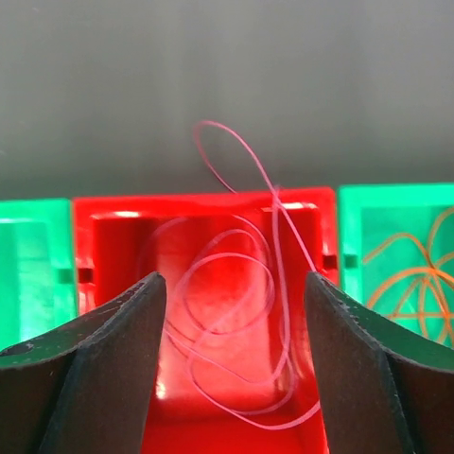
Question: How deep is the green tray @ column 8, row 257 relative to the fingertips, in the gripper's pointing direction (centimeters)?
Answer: ~5.9 centimeters

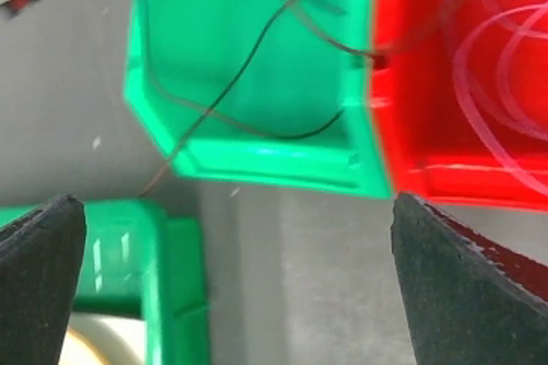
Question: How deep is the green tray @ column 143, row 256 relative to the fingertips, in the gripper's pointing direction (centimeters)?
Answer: ~6.1 centimeters

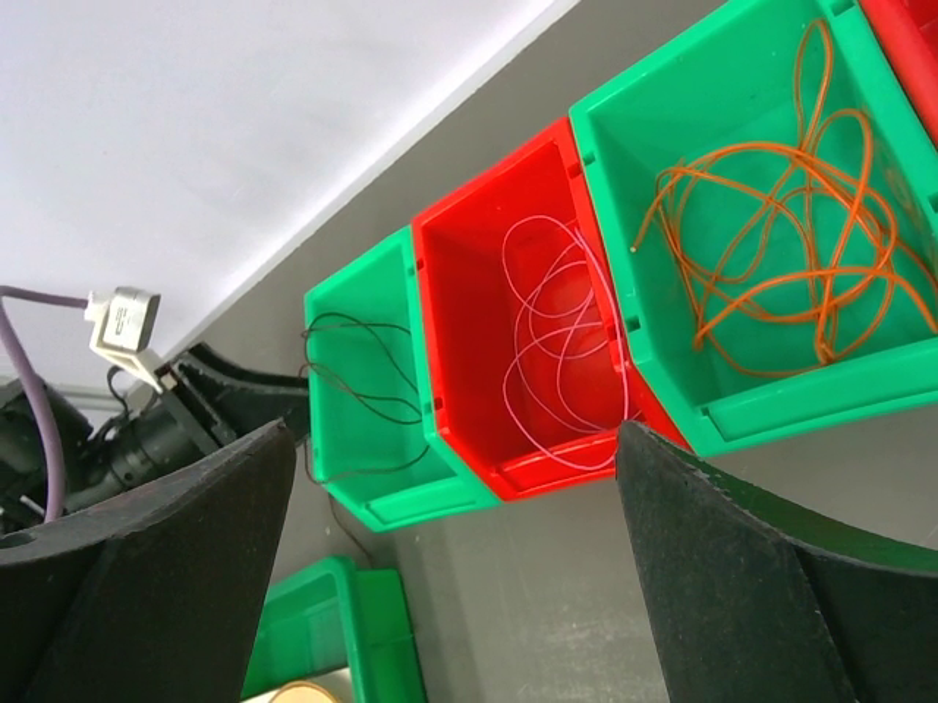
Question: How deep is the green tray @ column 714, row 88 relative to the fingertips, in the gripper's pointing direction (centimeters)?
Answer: ~20.4 centimeters

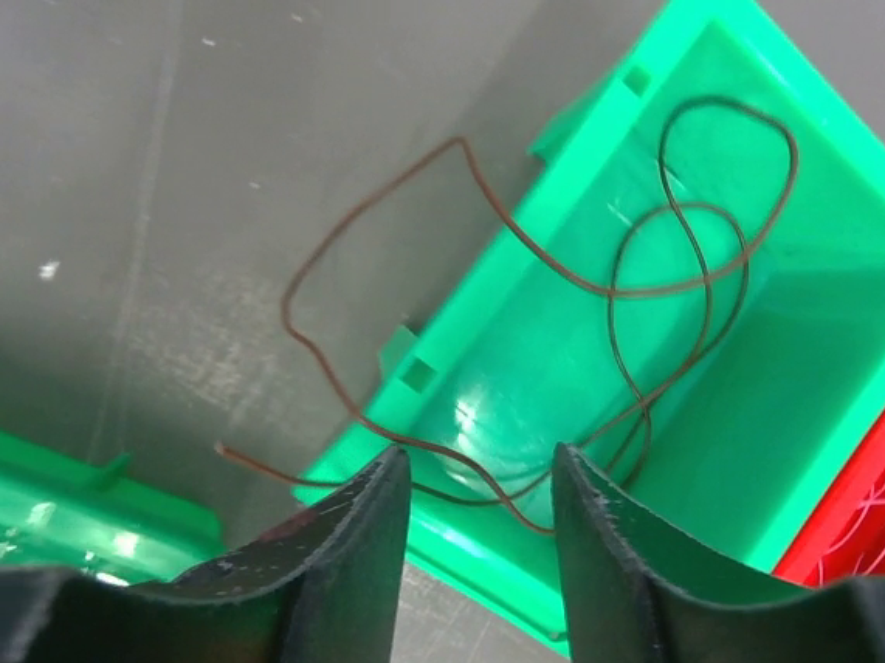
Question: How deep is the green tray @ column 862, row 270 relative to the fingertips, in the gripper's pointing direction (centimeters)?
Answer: ~7.4 centimeters

